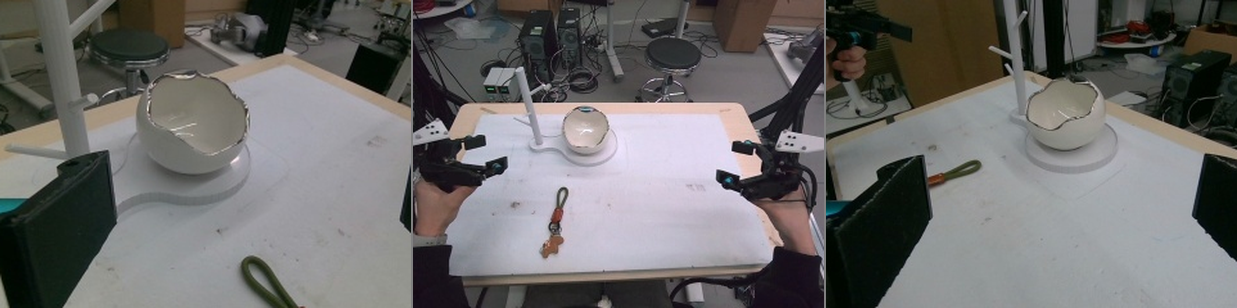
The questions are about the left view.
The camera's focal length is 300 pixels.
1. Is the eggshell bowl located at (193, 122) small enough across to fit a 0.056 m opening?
Nope
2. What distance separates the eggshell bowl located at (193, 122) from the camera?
40 cm
